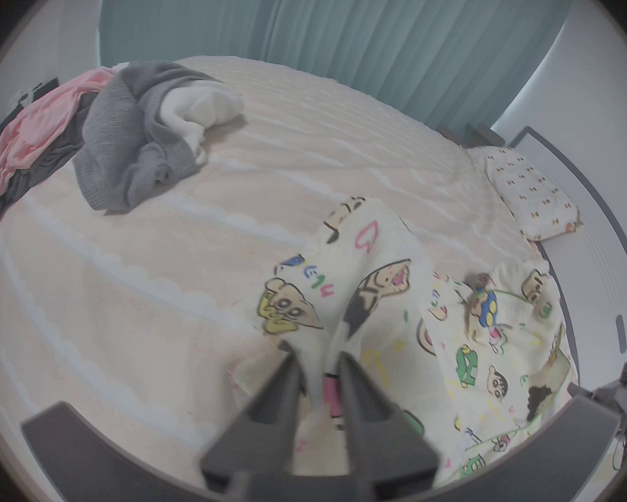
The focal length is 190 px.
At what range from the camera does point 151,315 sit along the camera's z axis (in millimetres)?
94

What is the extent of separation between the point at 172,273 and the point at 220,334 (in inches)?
2.24

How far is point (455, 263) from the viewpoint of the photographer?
0.685 feet

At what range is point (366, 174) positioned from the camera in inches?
9.83

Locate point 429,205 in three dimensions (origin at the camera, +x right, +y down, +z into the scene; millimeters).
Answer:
(187, -75, 265)

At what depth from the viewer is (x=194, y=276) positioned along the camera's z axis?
0.385 ft

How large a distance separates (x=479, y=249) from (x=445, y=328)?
212 millimetres

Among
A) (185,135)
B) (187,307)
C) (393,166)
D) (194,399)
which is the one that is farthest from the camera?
(393,166)

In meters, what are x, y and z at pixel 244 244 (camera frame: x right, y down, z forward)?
(-0.055, -0.005, 0.143)

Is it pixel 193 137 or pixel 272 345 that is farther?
pixel 193 137

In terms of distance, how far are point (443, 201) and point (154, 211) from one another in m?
0.42

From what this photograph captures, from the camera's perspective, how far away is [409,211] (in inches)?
9.26

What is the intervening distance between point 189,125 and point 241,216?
115mm

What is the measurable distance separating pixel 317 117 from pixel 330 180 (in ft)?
0.74

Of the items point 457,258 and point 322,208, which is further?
point 457,258

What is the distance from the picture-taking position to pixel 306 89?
1.547ft

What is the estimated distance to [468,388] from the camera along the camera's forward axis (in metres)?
0.12

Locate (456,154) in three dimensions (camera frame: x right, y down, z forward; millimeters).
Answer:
(633, -435, 642)

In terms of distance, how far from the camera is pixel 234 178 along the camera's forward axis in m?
0.18

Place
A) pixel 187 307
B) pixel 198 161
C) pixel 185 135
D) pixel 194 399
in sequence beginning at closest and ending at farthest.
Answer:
pixel 194 399, pixel 187 307, pixel 185 135, pixel 198 161

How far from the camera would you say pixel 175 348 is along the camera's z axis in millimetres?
89

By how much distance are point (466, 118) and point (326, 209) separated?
5.621ft
